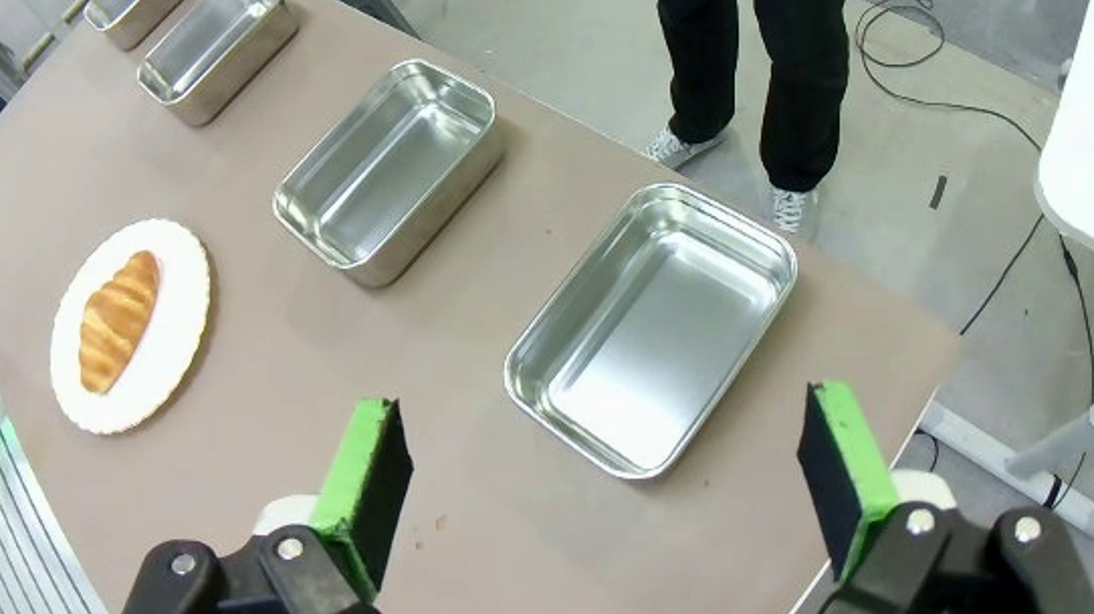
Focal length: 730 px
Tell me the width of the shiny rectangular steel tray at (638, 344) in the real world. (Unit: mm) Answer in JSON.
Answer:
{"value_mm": 130}
